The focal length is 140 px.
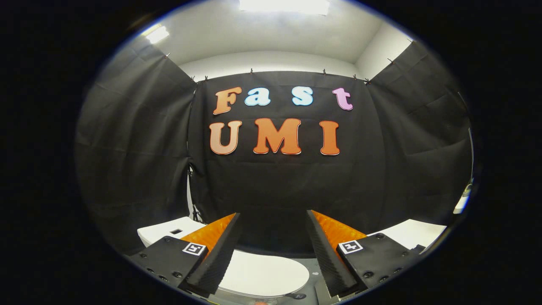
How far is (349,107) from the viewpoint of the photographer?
3.547 feet

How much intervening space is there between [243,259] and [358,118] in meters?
1.505

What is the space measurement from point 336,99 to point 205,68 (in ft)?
6.220

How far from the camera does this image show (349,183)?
1052mm

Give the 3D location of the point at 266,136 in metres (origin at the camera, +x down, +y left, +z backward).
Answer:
(-0.200, 0.072, -1.110)

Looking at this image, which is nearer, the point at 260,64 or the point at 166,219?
the point at 166,219

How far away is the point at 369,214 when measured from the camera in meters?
1.001

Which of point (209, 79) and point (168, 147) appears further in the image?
point (209, 79)

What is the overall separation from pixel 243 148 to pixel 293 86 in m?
0.792

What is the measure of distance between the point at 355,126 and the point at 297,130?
1.816 feet

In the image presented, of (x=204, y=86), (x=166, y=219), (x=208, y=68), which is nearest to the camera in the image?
(x=166, y=219)

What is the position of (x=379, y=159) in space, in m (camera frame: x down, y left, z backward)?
(0.010, -0.953, -1.020)

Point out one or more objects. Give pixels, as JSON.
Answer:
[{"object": "bright ceiling light", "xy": [283, 6]}, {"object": "white tank", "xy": [167, 231]}, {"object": "square marker tag", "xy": [194, 248]}]

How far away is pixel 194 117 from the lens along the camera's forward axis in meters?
1.139

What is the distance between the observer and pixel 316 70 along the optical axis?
53.75 inches

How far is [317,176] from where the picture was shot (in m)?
1.073

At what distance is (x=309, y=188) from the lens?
3.522 feet

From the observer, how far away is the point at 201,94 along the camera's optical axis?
1154mm
